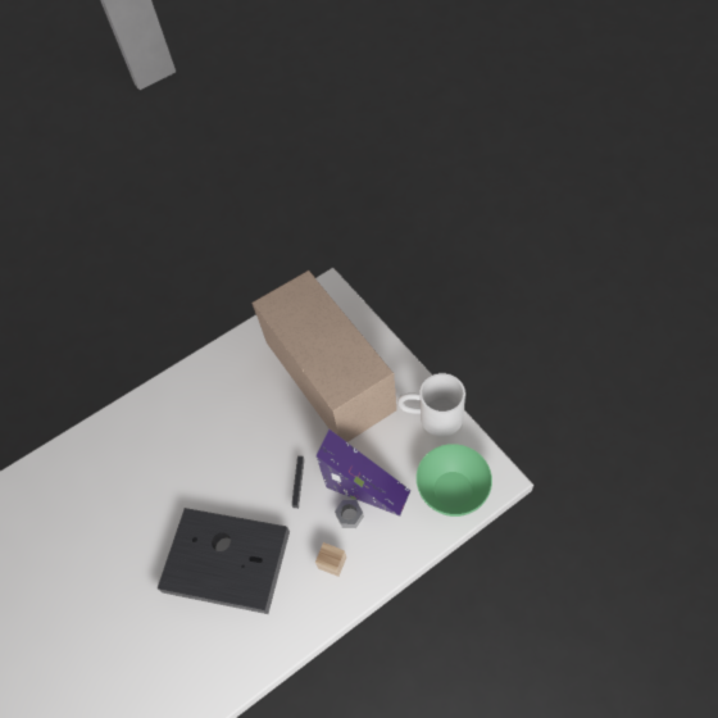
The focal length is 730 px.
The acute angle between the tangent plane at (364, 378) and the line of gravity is 90 degrees.
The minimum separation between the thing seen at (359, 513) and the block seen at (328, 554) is 39 mm.
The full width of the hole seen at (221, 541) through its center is 29 mm.
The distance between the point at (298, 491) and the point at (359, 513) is 105 mm.
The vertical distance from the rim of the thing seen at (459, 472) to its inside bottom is 44 mm.
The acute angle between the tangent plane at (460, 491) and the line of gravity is 90 degrees.
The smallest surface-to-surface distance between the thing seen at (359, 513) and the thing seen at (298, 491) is 60 mm.
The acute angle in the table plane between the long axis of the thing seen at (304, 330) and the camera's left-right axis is 56 degrees.
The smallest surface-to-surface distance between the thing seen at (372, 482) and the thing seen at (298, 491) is 40 mm.
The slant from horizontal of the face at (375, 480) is 45 degrees.
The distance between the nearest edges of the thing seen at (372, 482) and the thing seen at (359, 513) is 7 mm.
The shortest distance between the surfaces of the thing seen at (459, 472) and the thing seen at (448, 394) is 36 mm.
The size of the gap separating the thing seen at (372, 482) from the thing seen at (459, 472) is 28 mm.
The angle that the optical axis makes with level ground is 58 degrees.
